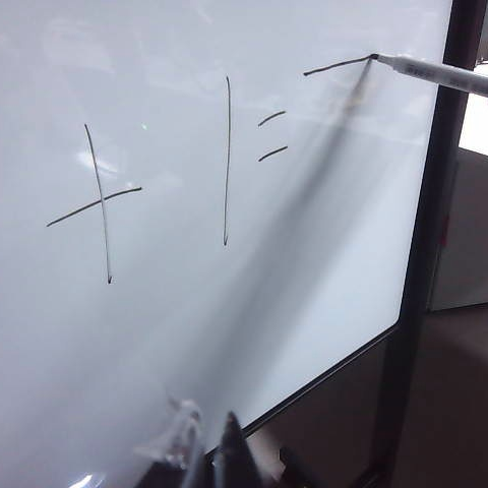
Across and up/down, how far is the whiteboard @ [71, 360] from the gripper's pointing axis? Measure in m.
The alignment correction needed for the whiteboard @ [71, 360] in the gripper's own frame is 0.118 metres left and 0.143 metres down.
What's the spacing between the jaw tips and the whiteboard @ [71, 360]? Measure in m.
Right now, the whiteboard @ [71, 360] is 0.254 metres from the gripper tips.
